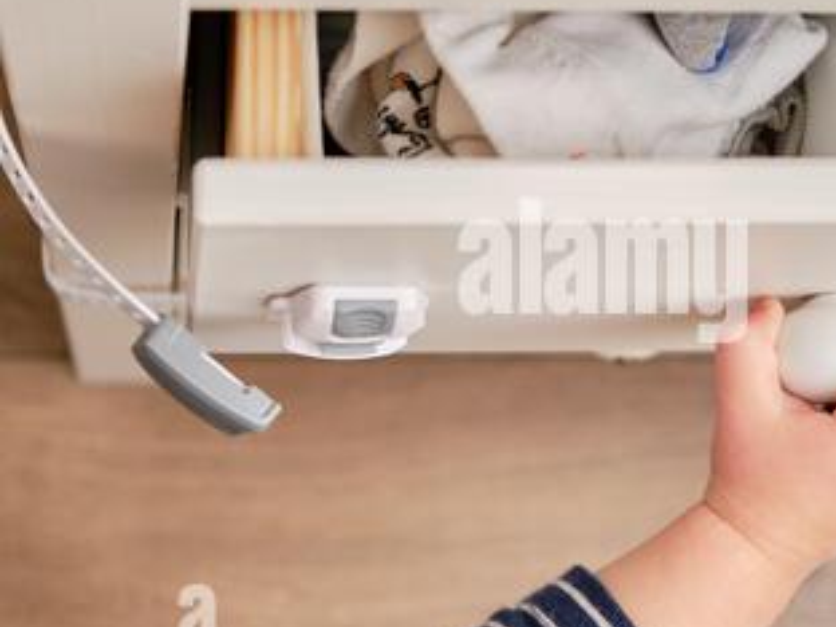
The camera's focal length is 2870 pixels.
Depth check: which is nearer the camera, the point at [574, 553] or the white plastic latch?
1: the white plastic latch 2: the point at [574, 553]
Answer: 1
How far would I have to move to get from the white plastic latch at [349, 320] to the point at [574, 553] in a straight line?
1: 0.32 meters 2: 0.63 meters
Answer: 1
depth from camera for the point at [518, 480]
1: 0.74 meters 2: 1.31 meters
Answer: 2
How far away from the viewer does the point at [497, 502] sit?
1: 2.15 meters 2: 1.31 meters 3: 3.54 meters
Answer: 2
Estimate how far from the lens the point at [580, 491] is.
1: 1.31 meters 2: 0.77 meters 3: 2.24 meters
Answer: 1
